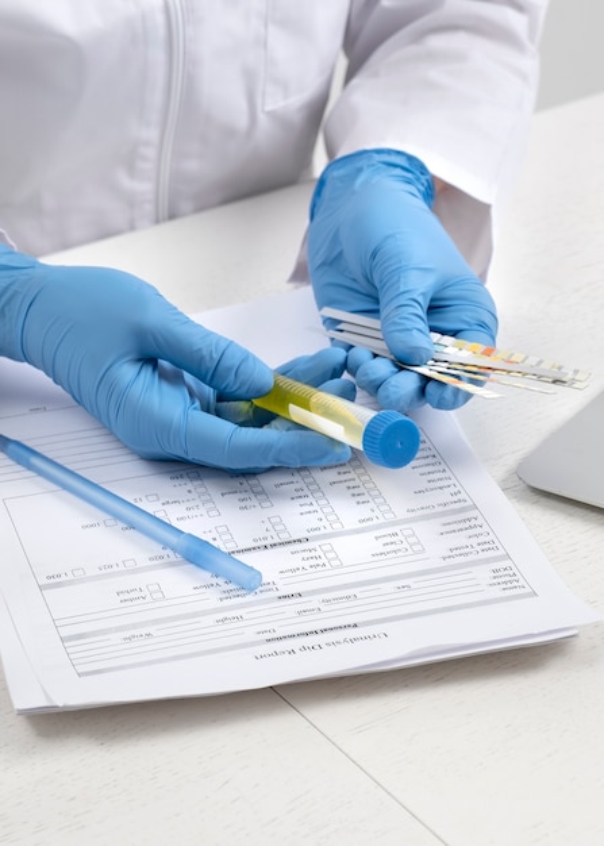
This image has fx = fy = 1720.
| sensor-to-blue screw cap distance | 74.2 cm. |
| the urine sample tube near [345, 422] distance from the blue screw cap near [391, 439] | 2.5 cm. |
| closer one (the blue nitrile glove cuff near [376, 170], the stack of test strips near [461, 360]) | The stack of test strips. |
